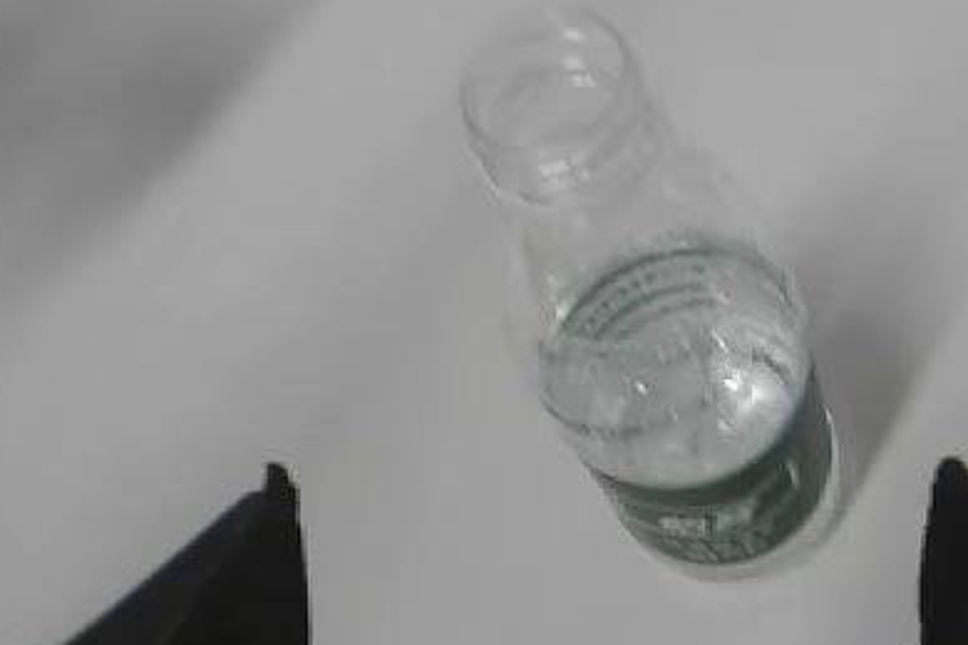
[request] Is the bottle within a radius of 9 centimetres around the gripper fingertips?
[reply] No.
